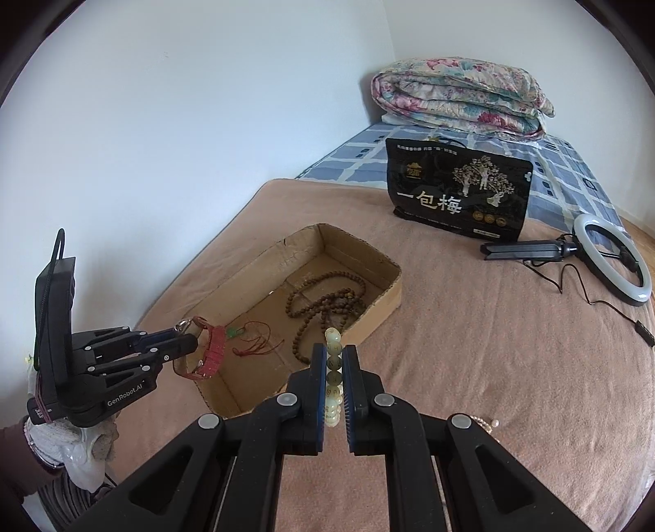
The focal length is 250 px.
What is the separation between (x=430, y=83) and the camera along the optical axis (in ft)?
2.189

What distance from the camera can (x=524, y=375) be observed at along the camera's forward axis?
8.45 inches

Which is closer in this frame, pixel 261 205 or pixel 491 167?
pixel 491 167

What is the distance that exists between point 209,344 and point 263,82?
633mm

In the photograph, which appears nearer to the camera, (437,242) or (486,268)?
(486,268)

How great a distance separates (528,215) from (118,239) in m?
0.816

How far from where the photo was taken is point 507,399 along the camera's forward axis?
205 millimetres

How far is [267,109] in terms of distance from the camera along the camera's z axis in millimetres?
520

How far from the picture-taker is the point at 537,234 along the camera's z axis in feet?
1.112

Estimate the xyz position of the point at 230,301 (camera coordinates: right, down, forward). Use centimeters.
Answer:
(-13.9, 2.5, 33.7)

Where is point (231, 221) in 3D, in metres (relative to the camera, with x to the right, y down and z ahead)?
(-0.235, -0.150, 0.560)

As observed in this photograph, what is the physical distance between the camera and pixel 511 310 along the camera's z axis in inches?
10.76

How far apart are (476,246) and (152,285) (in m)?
0.613

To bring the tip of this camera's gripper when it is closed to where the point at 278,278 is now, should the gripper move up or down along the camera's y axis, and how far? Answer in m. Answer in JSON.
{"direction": "up", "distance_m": 0.045}

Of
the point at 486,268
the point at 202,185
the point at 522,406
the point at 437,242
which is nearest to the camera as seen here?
the point at 522,406

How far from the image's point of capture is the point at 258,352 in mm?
308

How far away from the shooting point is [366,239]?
1.366ft

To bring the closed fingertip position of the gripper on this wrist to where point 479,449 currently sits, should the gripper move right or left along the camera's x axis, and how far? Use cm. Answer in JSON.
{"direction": "right", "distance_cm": 4.0}

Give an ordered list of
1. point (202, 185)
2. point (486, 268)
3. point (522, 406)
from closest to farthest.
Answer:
point (522, 406), point (486, 268), point (202, 185)

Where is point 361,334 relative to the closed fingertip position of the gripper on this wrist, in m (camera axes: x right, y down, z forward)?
(0.034, 0.019, 0.145)

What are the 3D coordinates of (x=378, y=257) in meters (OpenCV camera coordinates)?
(0.061, -0.032, 0.305)

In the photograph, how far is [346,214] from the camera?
47.2 cm

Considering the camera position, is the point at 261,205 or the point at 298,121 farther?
the point at 298,121

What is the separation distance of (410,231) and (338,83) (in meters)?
0.692

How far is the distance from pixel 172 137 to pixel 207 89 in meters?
0.133

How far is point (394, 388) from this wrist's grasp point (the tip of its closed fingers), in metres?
0.159

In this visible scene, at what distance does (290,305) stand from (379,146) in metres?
0.664
